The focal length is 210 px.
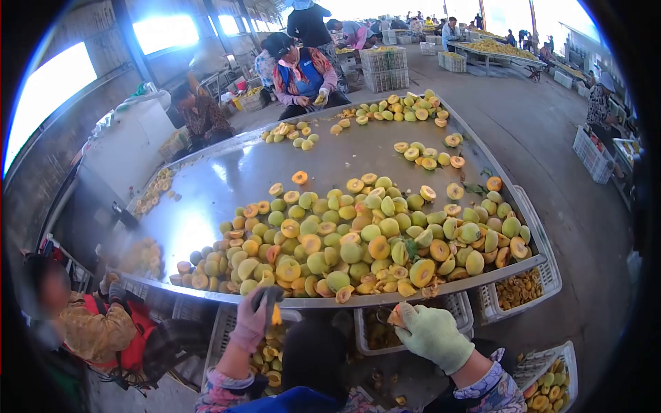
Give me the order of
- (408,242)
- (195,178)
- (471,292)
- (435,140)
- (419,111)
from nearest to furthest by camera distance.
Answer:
(408,242)
(471,292)
(435,140)
(419,111)
(195,178)

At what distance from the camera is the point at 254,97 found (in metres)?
2.88

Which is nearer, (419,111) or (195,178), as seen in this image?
(419,111)

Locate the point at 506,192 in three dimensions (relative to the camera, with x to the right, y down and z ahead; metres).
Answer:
(0.590, -0.041, 0.498)

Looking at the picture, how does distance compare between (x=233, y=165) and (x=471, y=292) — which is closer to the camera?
(x=471, y=292)

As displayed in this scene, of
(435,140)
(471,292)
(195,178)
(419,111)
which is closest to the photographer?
(471,292)

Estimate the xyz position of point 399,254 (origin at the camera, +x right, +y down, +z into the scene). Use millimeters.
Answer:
(164, 111, 441)

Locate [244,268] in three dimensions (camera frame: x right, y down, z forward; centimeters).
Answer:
(-22.6, 17.7, 54.0)

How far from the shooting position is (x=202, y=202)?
3.559 ft

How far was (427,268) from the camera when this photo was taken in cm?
40.2

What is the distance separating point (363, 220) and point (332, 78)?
1130mm

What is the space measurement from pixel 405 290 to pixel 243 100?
340.4 centimetres

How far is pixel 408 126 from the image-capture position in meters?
0.92

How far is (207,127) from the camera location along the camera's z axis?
151.7 centimetres

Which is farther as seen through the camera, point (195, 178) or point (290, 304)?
point (195, 178)

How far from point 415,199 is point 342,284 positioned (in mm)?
343

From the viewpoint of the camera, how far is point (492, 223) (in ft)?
1.50

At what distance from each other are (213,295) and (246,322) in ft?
1.02

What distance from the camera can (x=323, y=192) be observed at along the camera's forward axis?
0.77 metres

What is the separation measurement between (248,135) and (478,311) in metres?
1.55

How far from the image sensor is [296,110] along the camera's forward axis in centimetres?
134.2

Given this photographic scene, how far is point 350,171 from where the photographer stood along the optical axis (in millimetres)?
793

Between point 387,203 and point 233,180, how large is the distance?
1146mm
